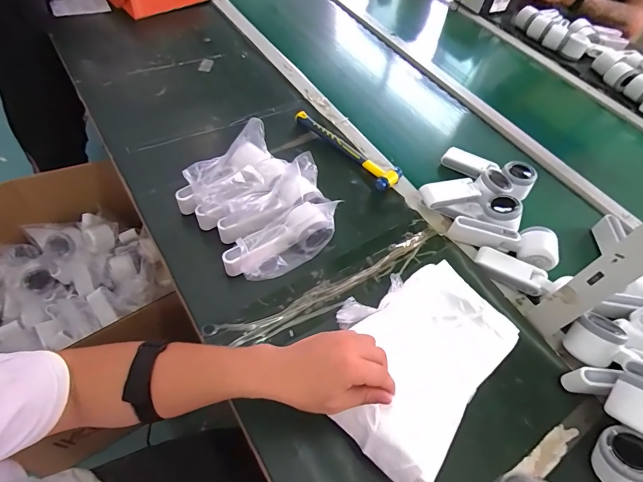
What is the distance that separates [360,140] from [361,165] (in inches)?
3.11

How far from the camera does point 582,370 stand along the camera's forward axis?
18.65 inches

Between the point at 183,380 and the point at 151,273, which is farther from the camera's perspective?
the point at 151,273

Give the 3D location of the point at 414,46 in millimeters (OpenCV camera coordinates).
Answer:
(474, -994, 1929)

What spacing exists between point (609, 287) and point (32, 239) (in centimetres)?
104.1

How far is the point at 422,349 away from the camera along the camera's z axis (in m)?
0.467

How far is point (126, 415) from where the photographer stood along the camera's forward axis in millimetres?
395

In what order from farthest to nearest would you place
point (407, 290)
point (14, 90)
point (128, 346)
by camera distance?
point (14, 90) → point (407, 290) → point (128, 346)

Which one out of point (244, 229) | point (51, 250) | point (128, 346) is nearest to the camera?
point (128, 346)

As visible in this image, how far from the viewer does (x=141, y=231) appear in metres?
0.873

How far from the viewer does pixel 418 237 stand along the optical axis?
0.622 m

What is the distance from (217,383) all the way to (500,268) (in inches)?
17.56

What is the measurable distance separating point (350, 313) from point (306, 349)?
13.4cm

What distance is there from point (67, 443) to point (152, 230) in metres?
0.620

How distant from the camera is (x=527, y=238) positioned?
0.603 meters

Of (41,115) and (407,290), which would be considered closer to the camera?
(407,290)

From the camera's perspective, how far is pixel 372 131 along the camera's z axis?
5.653 ft

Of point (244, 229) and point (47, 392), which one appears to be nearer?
point (47, 392)

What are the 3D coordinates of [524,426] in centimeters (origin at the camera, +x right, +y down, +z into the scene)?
(24.9, 22.8, 46.5)

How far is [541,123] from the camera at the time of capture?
1.945 metres

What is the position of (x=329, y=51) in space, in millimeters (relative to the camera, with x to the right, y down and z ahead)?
(32, -768, 1535)

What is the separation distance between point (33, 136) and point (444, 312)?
4.149 feet

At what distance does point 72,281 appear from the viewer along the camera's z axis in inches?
32.39
